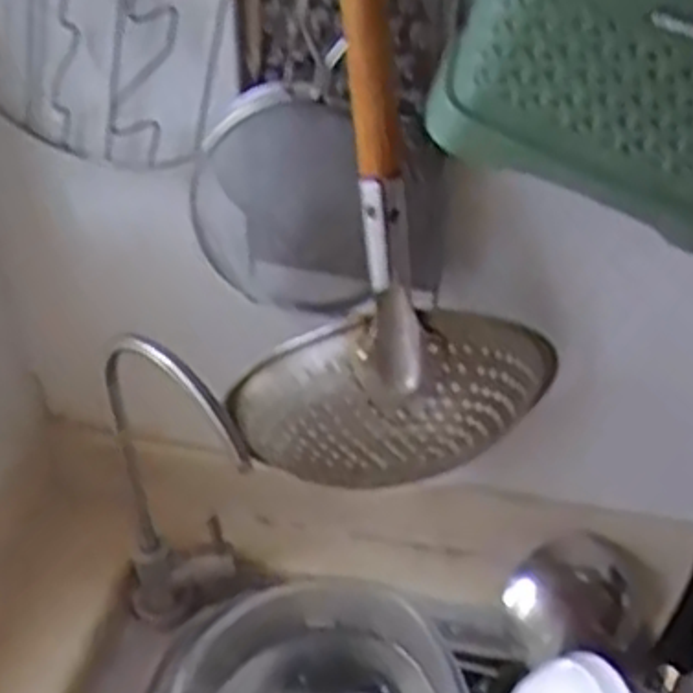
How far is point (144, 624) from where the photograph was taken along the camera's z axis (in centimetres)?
71.3

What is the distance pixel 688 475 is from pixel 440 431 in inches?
7.32

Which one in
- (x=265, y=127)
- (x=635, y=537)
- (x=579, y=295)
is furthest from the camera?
(x=635, y=537)

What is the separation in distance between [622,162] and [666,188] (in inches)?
0.84

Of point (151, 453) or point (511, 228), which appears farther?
point (151, 453)

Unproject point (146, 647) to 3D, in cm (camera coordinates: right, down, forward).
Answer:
(-12.9, 19.4, 70.5)

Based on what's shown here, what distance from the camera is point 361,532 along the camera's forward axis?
719 millimetres

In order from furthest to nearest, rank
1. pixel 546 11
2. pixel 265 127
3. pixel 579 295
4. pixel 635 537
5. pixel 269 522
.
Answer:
pixel 269 522, pixel 635 537, pixel 579 295, pixel 265 127, pixel 546 11

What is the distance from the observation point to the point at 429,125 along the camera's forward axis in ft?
1.48

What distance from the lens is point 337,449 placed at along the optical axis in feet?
1.83

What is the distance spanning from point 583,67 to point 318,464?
0.27 m

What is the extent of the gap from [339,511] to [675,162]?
38.1 centimetres

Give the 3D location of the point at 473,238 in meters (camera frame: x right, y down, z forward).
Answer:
(0.068, -0.058, 0.571)

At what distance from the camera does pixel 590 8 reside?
1.235ft

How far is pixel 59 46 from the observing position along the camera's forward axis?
1.775 feet

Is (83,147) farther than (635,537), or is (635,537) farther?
(635,537)

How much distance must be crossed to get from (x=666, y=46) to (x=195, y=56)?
0.784 ft

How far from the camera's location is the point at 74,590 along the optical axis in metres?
0.71

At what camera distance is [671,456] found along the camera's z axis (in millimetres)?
634

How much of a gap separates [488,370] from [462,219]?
0.09 meters

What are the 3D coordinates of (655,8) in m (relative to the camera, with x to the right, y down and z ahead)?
(0.109, -0.120, 0.370)

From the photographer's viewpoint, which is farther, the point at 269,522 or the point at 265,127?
the point at 269,522

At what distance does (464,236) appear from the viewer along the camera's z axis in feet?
1.89
